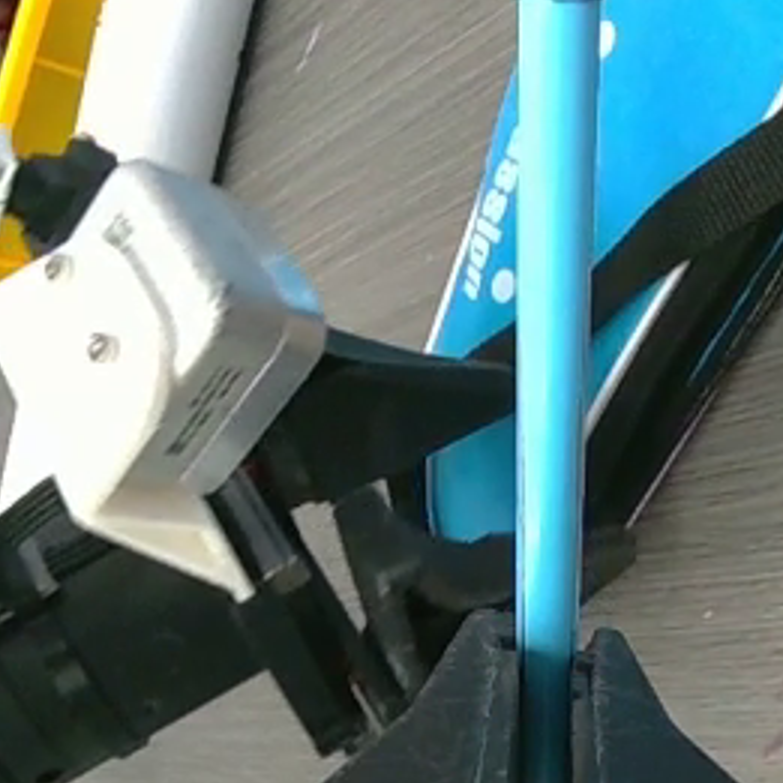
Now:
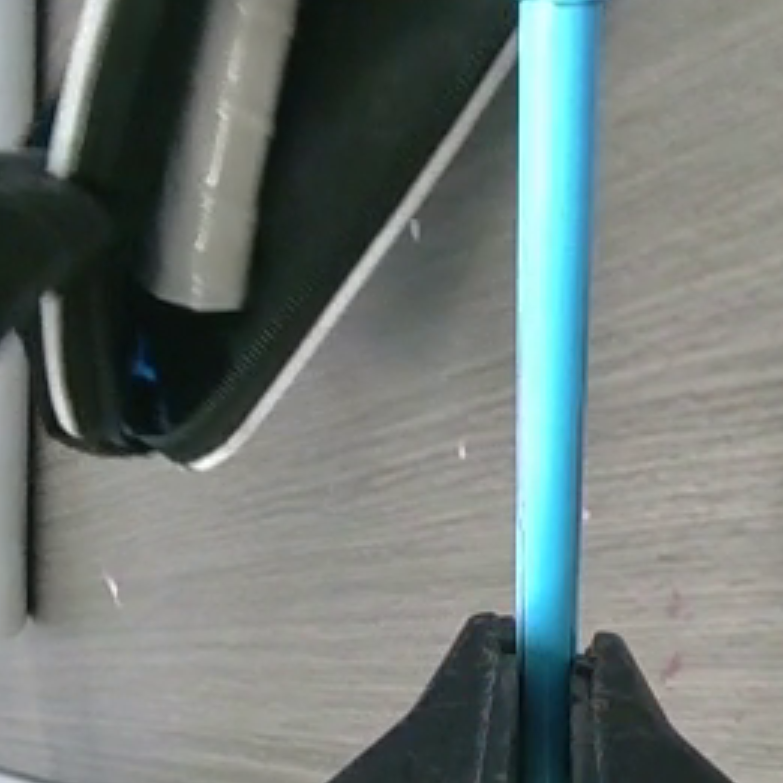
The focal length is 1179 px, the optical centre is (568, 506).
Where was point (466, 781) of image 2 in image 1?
on the gripper
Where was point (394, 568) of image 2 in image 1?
hidden
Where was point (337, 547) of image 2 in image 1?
hidden
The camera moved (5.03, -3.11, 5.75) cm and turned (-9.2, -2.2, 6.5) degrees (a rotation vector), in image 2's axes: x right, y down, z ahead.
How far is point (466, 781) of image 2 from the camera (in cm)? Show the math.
Match in image 1: it moves with the camera, so can't triangulate
Depth ≈ 9.2 cm
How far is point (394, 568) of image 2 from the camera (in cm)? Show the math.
Match in image 1: hidden, so can't triangulate
Depth ≈ 35.1 cm
